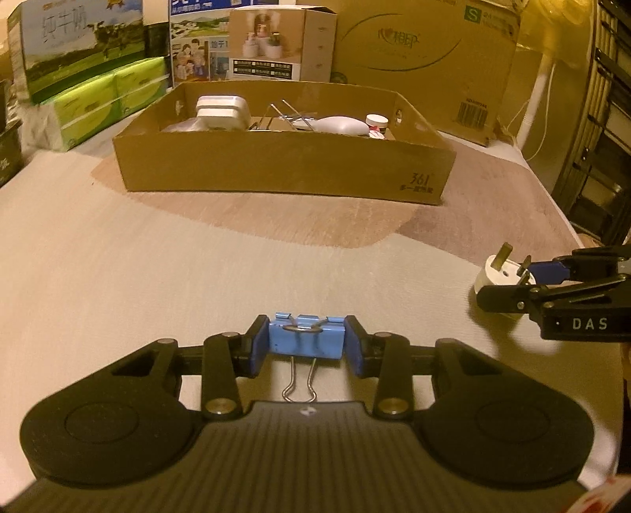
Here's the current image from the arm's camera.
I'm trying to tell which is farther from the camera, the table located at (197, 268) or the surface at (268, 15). surface at (268, 15)
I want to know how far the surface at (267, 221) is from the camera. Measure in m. 0.253
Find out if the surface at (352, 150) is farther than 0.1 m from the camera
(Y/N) Y.
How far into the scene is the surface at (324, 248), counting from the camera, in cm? 23.5
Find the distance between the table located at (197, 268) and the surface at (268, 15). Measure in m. 0.377
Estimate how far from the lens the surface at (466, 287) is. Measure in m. 0.218
